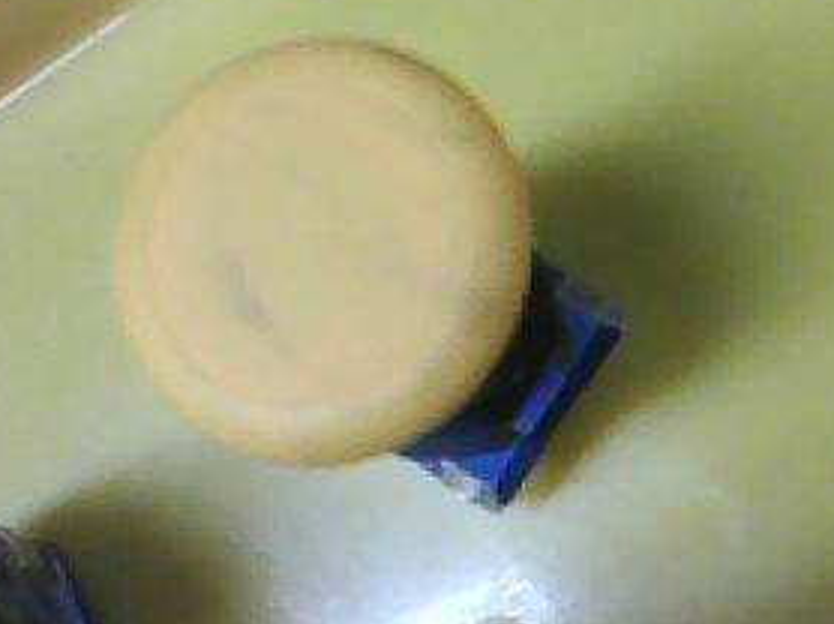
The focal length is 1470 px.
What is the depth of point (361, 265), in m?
0.13
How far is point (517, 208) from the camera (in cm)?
12.9
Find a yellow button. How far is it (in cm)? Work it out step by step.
Location: (328, 223)
Edge pixels: (324, 43), (324, 460)
Span in the image = 460 - 43 = 417 px
Actual span ≈ 3.7 cm
Distance = focal length * actual span / span in the image = 1470 * 3.7 / 417 = 13.0 cm
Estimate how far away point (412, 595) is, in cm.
20.1
